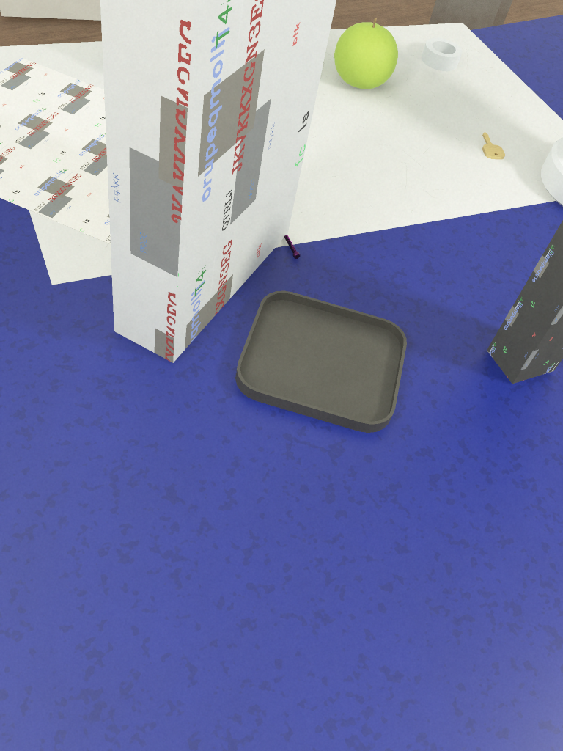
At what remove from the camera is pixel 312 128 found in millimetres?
804

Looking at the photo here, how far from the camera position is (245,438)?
1.756 ft

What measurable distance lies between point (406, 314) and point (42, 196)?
353 mm

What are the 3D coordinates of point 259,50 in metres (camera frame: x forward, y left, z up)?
(0.441, 0.013, 0.200)

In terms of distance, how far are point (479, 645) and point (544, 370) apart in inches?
10.05

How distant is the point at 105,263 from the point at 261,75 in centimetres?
23.5

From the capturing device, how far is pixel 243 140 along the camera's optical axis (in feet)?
1.59

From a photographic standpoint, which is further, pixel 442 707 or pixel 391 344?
pixel 391 344

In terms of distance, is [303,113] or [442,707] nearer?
[442,707]

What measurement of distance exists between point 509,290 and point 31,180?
0.47 m

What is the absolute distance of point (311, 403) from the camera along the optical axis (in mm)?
561

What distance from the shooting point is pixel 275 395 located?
0.55m

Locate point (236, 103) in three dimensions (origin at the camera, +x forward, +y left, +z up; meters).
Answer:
(0.447, 0.028, 0.170)

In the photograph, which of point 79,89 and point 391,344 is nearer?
point 391,344

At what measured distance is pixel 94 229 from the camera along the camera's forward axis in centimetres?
64.9

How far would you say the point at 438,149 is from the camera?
2.682ft

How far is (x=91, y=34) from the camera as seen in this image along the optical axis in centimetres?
212.7

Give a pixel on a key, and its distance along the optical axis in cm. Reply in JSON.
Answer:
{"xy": [492, 149], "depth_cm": 82.9}
